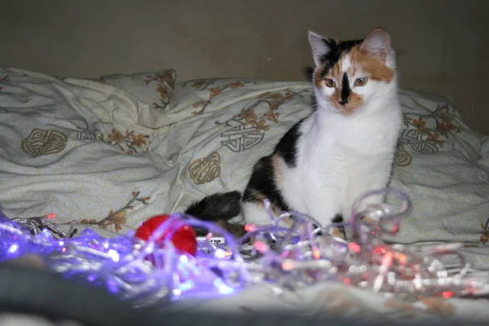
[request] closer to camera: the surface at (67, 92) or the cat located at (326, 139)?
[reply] The cat located at (326, 139)
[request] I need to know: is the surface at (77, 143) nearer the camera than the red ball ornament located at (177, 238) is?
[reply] No
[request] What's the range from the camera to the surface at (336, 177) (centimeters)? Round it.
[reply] About 95 cm
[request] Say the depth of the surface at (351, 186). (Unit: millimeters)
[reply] About 967 mm
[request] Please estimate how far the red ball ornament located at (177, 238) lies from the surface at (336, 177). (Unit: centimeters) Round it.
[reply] About 32 cm
